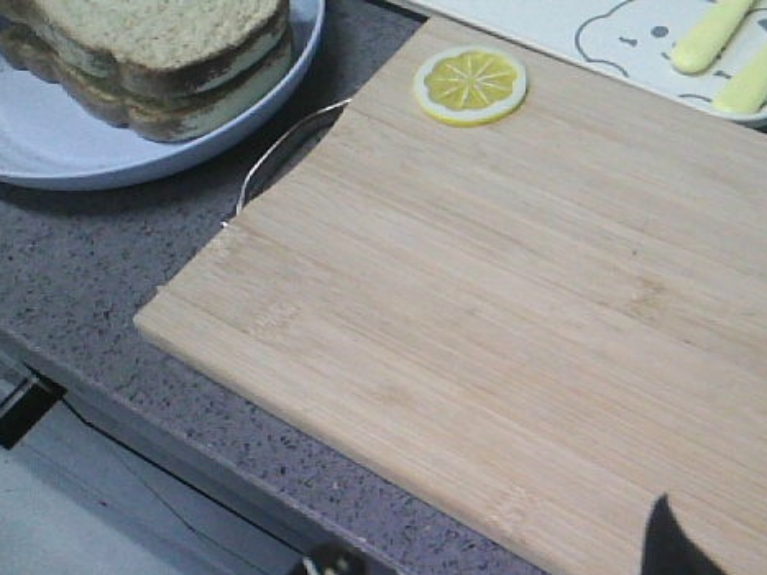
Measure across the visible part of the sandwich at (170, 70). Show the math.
Real size ~ 14.8 cm
Opposite edges: (27, 70), (288, 70)
Apparent size = 288 - 27 = 261 px
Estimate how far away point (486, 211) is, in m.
0.375
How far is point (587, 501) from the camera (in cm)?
29.9
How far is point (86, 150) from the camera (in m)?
0.427
